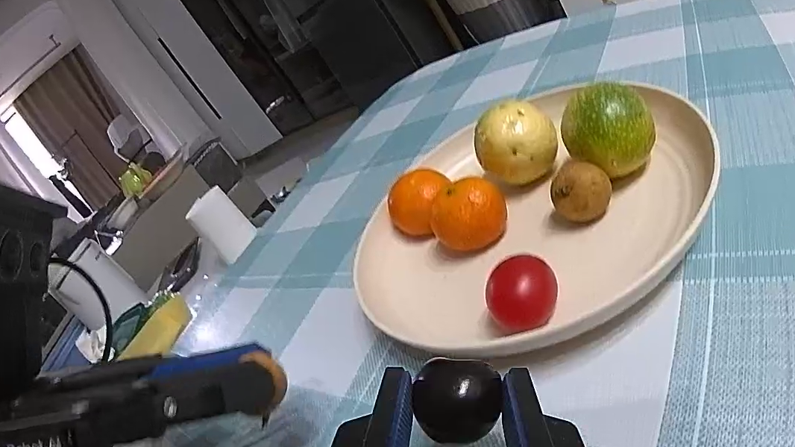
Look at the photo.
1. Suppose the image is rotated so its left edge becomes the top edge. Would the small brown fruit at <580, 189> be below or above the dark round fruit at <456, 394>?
below
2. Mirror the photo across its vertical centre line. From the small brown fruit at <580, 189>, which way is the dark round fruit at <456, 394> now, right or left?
right
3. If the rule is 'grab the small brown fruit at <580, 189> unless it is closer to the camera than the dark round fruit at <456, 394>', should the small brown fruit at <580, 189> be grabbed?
yes
